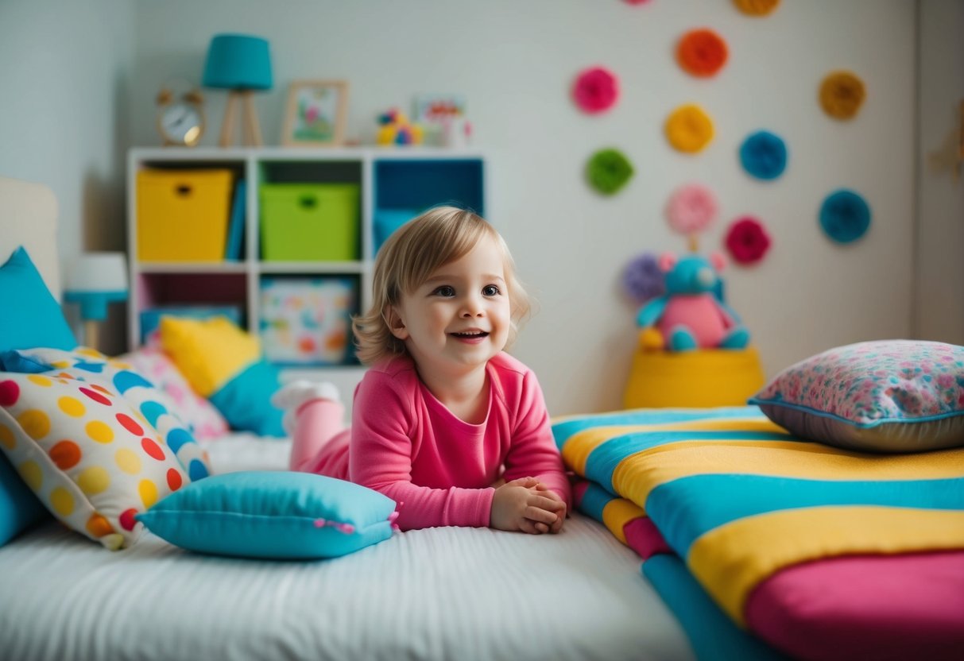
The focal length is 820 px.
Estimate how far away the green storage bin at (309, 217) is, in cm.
293.9
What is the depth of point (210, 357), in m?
2.482
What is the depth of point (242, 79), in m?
2.947
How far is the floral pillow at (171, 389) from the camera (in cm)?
234.0
